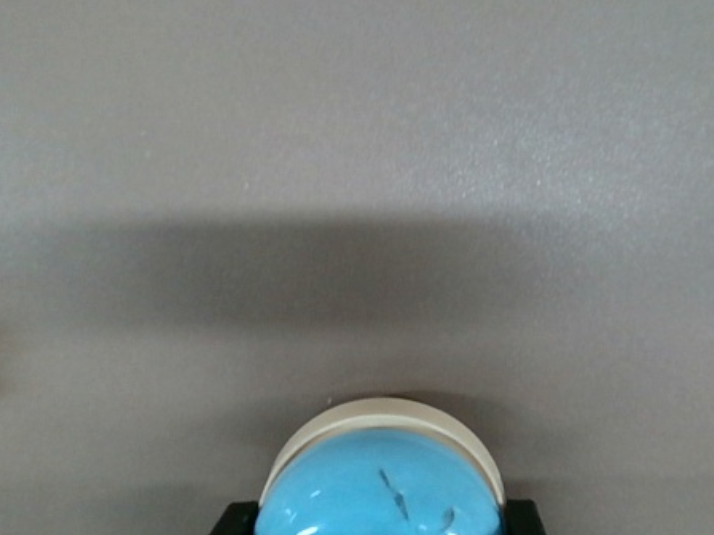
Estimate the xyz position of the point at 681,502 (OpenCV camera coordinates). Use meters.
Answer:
(0.088, 0.064, 0.155)

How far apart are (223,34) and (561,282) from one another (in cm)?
10.7

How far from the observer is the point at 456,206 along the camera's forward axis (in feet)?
0.52

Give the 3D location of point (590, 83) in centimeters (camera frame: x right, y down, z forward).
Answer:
(5.9, -4.6, 15.2)

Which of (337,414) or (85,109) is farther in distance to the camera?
(85,109)

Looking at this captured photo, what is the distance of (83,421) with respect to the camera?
17.4 cm

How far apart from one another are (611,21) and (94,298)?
0.496 feet

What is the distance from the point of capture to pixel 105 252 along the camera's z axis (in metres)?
0.17

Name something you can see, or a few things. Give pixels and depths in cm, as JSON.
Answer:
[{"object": "blue dome bell", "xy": [381, 532], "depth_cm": 11.9}]

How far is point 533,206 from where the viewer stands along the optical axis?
15.6 centimetres

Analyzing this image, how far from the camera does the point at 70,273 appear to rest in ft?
0.56

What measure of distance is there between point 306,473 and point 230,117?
0.09m

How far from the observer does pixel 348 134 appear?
161mm

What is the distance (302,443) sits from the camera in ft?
0.47

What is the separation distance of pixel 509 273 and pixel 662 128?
0.05m

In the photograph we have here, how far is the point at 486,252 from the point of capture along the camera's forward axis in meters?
0.16

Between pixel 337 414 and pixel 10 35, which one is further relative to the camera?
pixel 10 35
